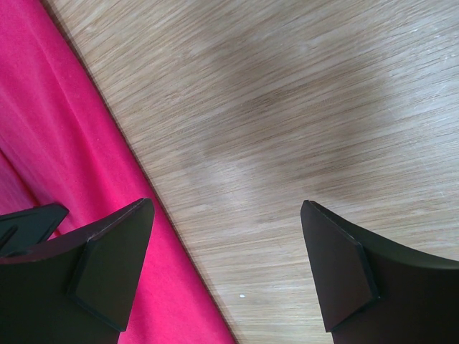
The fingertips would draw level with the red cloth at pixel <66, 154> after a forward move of 6 cm.
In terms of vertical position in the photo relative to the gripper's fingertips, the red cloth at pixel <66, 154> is further up.
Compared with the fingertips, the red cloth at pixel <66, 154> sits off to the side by 12 cm left.
